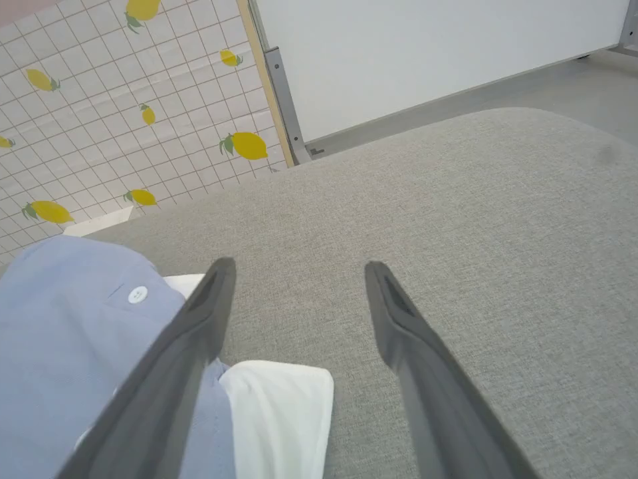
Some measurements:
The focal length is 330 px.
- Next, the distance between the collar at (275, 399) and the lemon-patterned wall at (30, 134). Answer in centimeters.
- about 85 centimeters
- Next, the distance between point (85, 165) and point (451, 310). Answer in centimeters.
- about 86 centimeters
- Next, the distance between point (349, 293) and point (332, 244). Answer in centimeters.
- about 5 centimeters
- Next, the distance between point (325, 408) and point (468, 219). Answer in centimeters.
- about 18 centimeters
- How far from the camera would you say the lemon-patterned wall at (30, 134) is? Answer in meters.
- about 0.66 meters
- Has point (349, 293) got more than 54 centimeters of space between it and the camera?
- no
